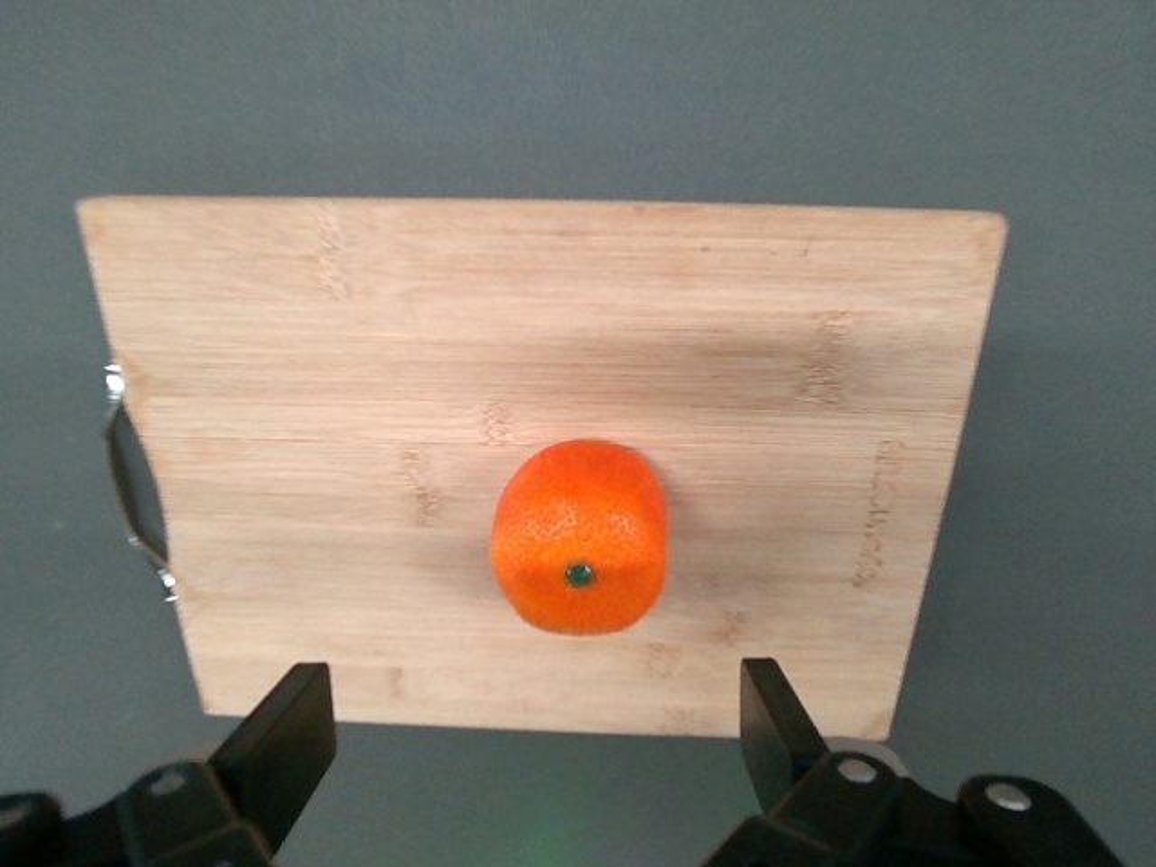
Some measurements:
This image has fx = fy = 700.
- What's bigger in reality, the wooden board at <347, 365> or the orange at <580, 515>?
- The wooden board
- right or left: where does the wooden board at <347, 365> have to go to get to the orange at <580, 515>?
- Right
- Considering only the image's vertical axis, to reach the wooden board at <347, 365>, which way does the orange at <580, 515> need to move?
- Up
